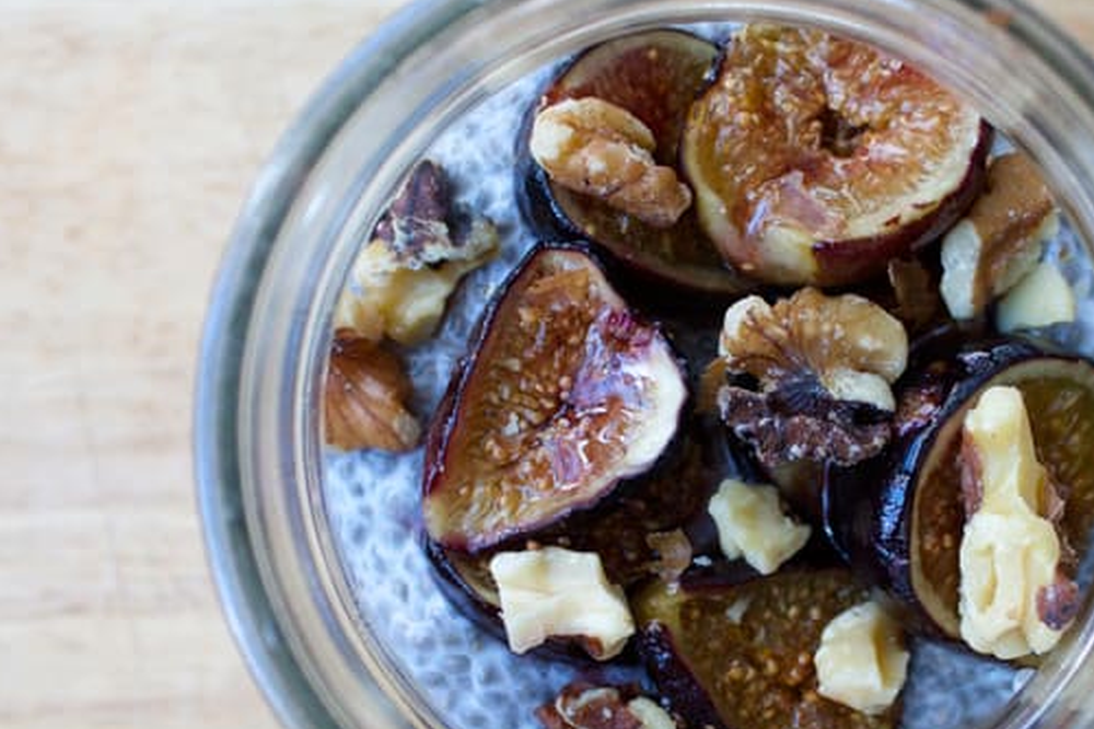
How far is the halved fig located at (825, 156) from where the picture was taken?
0.259 m.
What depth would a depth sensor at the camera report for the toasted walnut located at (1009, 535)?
0.235 m.
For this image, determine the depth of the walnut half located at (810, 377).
0.237 m.
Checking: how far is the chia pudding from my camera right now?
0.239 m.
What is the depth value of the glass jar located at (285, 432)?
0.239 m.
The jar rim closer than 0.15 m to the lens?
No.
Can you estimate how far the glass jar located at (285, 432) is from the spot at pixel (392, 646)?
0.031 m.
